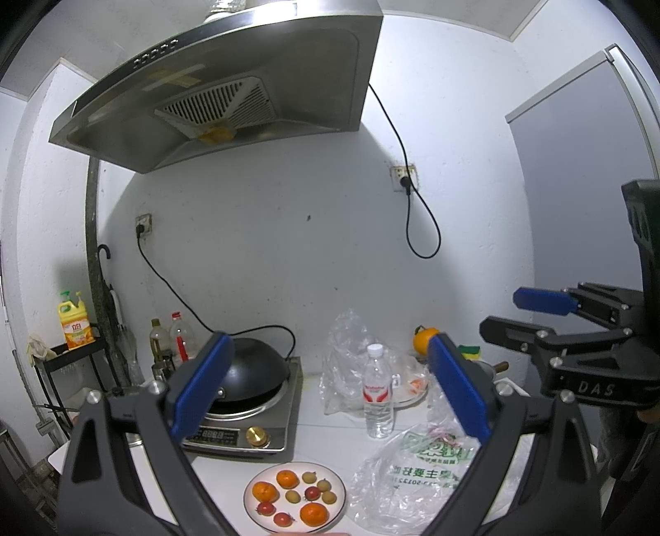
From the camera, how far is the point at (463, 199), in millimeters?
About 792 millimeters from the camera.
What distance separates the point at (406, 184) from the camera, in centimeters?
Close to 77.4 centimeters.
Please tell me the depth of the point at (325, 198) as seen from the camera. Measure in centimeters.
80.3 centimeters or so.
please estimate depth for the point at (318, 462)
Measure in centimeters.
About 41.0 centimeters from the camera.
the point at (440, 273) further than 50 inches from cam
No
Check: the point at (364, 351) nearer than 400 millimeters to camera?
No
